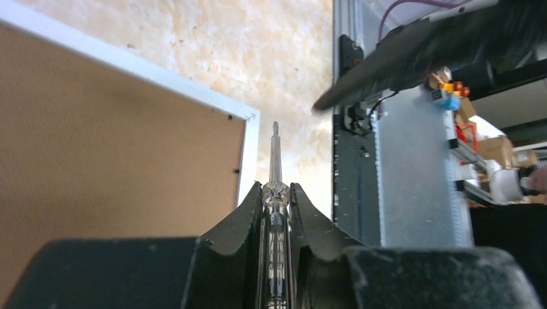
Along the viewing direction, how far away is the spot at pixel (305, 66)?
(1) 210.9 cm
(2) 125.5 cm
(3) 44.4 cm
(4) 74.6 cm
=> 3
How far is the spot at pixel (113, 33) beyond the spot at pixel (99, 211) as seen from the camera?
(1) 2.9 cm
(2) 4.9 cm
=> 2
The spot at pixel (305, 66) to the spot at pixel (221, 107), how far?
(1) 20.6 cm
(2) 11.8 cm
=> 1
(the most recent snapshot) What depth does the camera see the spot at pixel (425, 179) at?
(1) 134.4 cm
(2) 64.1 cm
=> 2
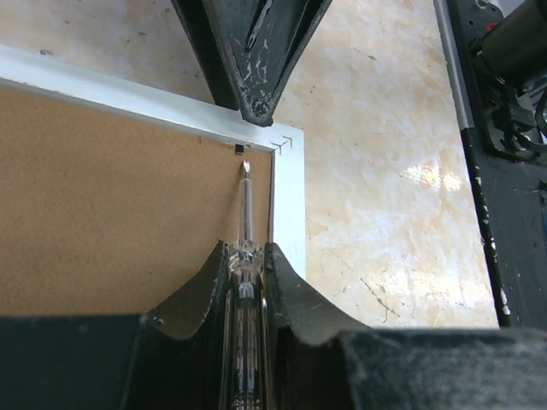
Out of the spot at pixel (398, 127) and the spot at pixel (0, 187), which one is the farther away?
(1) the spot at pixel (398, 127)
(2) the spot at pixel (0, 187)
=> 1
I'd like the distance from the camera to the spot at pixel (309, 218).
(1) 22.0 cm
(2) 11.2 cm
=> 1
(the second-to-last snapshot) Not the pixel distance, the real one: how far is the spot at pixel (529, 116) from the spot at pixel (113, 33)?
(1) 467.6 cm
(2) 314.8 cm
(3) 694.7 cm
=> 1
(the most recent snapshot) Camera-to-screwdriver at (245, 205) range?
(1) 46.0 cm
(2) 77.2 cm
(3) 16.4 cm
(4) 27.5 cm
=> 3
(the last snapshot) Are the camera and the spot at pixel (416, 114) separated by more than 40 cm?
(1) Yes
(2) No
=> 2
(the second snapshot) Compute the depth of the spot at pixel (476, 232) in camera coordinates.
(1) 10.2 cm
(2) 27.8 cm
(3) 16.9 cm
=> 2
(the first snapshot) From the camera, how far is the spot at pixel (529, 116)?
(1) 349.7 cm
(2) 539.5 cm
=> 1
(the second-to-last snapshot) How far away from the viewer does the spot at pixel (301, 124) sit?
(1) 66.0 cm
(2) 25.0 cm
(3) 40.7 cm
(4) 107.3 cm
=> 3
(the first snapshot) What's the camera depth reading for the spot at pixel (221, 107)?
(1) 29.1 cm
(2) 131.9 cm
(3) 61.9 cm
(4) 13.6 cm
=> 1
